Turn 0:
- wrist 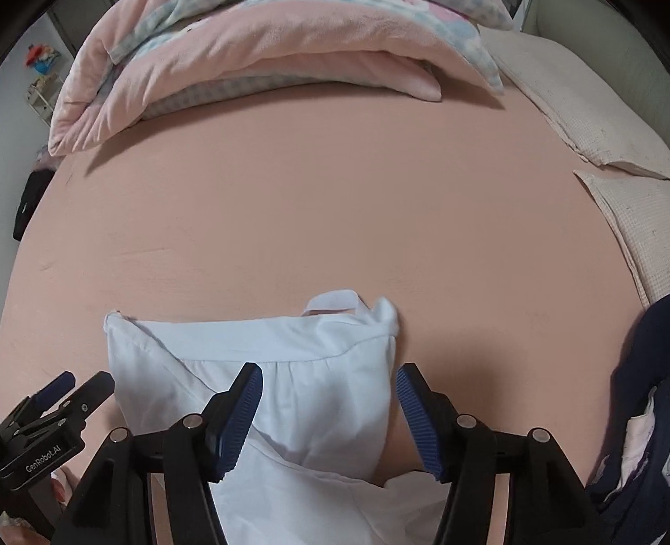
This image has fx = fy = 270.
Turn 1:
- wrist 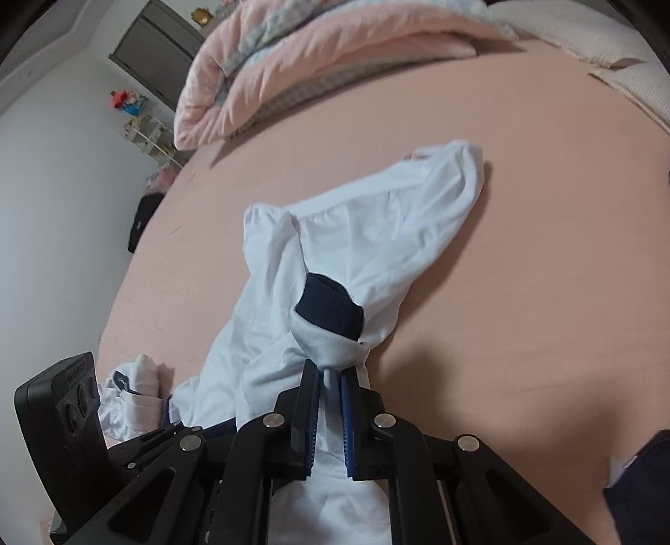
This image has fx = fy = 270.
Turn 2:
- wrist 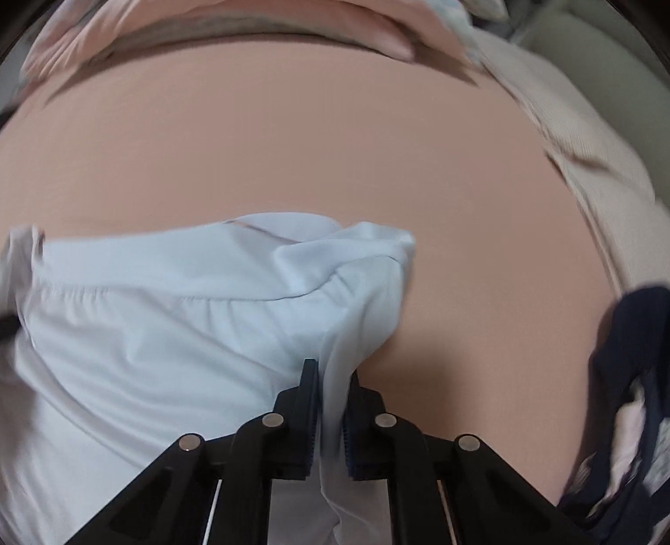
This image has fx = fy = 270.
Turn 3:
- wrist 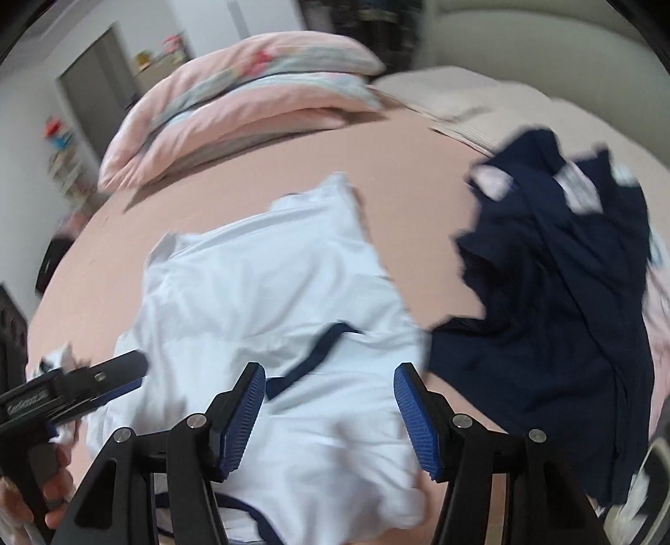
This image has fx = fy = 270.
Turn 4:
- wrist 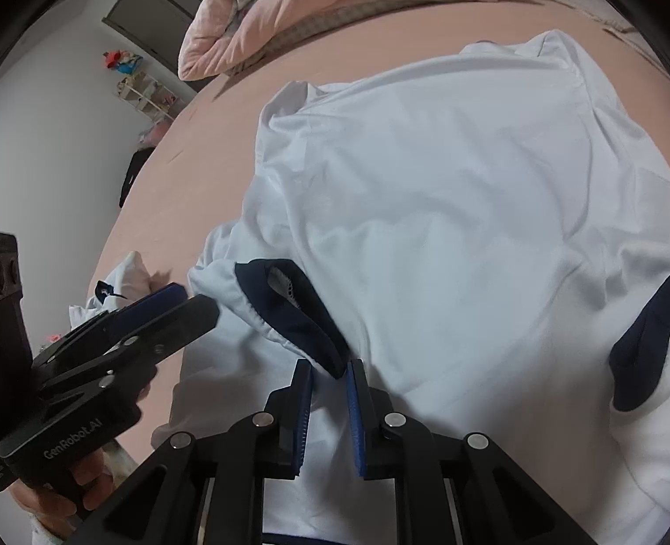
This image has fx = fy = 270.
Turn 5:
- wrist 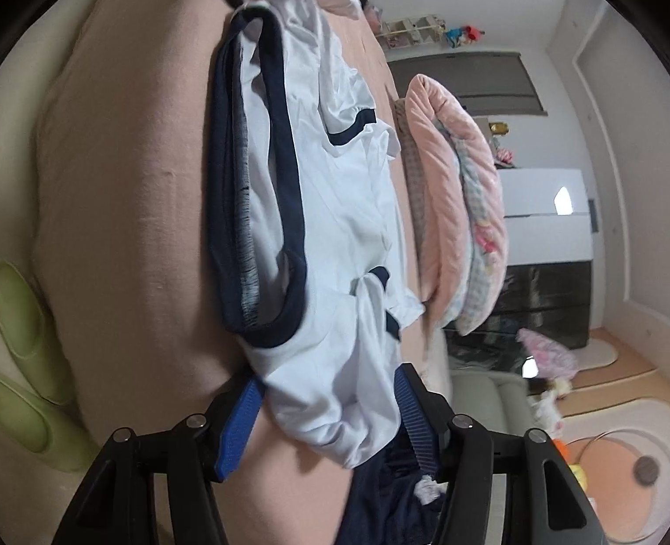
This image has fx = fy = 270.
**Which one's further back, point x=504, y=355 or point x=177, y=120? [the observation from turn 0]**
point x=177, y=120

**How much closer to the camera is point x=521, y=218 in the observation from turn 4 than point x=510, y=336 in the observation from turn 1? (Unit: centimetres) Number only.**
5.3

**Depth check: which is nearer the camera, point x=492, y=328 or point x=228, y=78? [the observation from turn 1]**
point x=492, y=328

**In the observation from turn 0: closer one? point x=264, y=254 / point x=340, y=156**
point x=264, y=254

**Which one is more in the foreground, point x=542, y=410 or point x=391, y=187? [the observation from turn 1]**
point x=542, y=410

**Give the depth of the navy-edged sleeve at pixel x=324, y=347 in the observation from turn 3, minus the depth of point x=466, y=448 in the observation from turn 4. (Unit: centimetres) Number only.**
14.7

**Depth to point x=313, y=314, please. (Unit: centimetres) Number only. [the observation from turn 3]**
26.1

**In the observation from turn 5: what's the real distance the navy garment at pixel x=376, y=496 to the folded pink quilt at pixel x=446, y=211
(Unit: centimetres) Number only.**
78.9

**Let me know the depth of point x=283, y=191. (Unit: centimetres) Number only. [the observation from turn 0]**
27.6

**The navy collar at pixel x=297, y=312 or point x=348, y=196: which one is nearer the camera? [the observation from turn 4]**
navy collar at pixel x=297, y=312

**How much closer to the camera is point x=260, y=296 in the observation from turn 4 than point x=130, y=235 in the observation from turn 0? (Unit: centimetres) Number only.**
17.1

